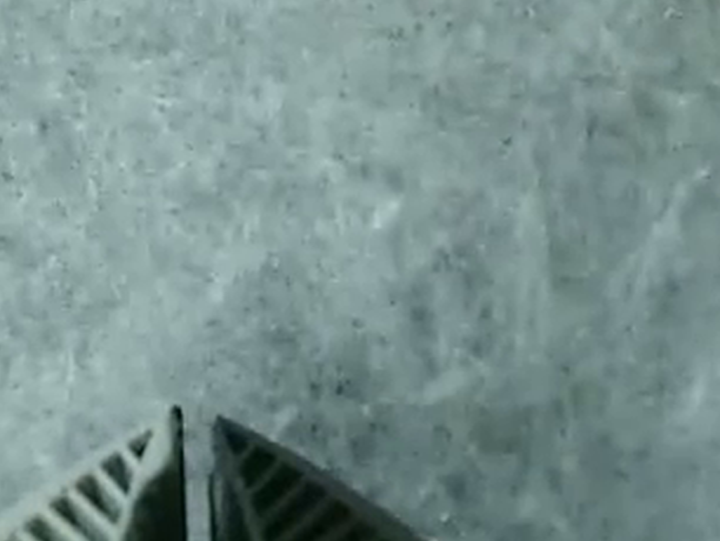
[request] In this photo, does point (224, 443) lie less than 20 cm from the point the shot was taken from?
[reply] yes
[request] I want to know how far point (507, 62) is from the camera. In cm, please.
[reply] 16.9
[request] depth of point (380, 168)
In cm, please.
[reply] 16.3
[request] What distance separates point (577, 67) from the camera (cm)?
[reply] 16.9
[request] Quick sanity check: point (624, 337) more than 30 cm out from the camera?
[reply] no
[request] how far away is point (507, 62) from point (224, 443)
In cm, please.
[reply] 8.0
